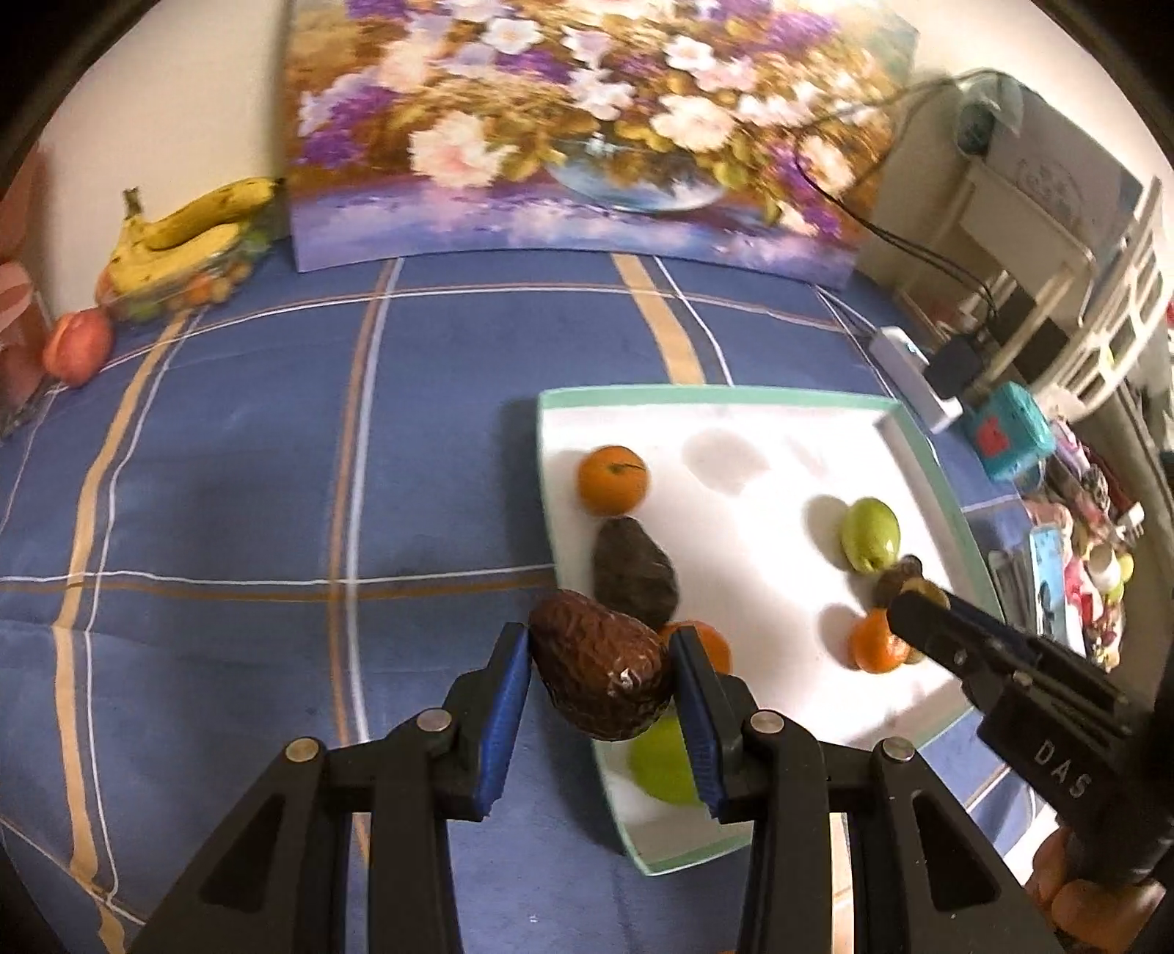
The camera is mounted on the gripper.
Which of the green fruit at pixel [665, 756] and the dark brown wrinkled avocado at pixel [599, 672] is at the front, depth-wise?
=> the dark brown wrinkled avocado
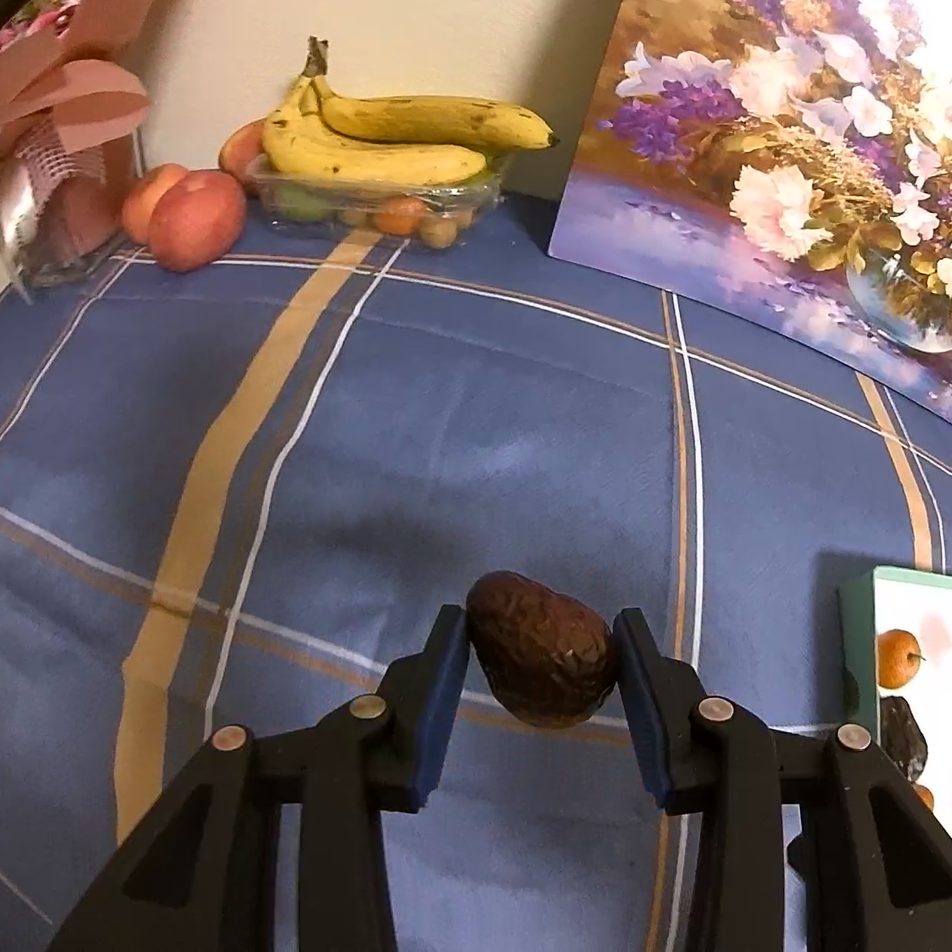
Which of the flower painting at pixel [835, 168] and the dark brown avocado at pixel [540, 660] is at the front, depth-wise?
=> the dark brown avocado
